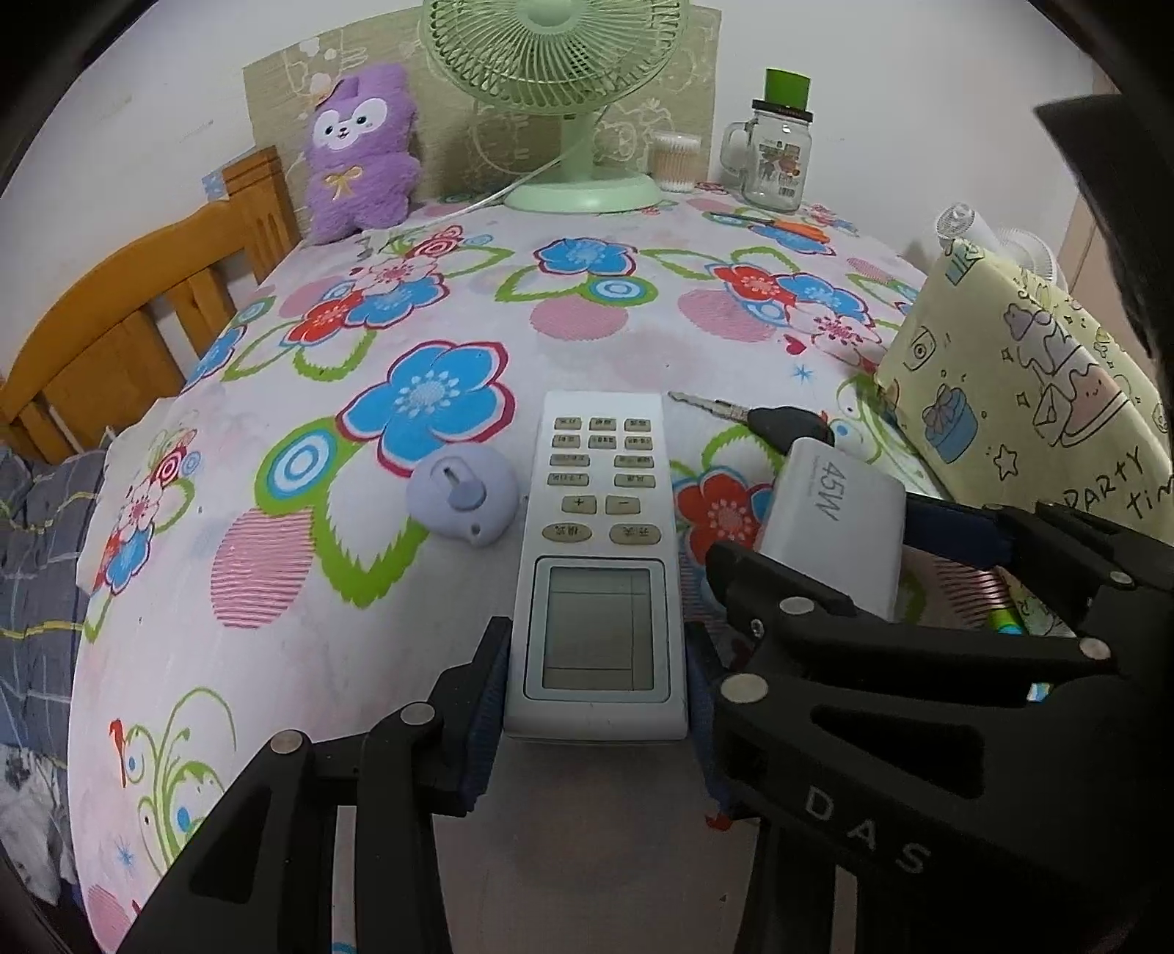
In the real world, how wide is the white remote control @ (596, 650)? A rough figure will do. 0.04 metres
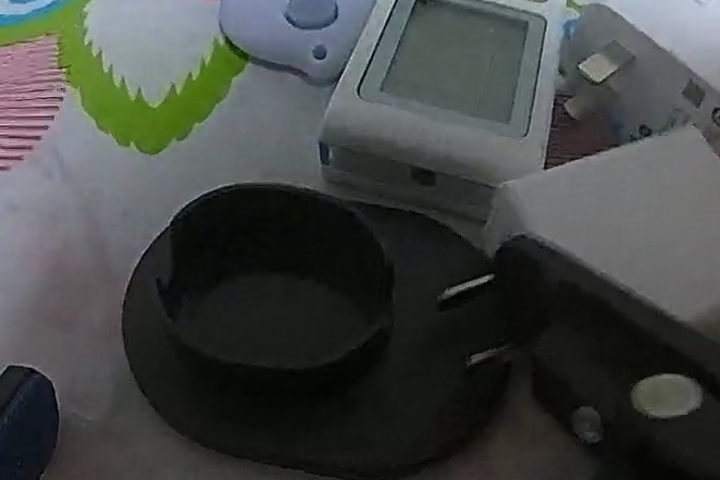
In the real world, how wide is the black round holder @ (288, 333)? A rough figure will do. 0.05 metres
